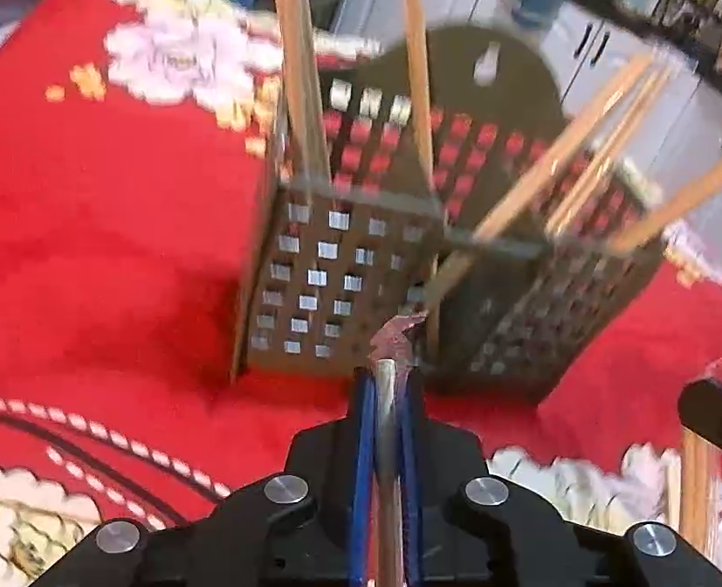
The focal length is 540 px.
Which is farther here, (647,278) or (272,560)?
(647,278)

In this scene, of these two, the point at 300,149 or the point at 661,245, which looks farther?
the point at 661,245

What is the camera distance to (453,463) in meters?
0.090

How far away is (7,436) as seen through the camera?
0.171 meters

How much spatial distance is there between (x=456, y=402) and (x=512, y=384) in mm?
36

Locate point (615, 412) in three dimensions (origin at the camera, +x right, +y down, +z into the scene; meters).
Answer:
(0.153, 0.074, 0.294)

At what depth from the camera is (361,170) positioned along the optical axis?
0.823ft

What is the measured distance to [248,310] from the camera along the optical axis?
215 millimetres

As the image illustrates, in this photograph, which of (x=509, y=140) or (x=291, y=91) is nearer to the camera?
(x=291, y=91)

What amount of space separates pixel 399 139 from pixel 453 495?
0.189 m

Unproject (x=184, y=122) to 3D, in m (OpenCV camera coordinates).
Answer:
(-0.131, -0.123, 0.367)

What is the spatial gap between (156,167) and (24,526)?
23.5 cm

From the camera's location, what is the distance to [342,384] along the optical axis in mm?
252

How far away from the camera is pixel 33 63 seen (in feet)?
1.173

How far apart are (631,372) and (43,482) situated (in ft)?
1.089

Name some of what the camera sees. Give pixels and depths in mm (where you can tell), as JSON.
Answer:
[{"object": "red floral tablecloth", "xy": [18, 243], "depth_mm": 236}, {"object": "wrapped chopstick", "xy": [391, 575]}, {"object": "grey perforated utensil holder", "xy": [350, 278], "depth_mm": 209}]

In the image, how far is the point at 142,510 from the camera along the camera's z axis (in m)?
0.178

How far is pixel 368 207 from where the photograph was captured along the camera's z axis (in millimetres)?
183
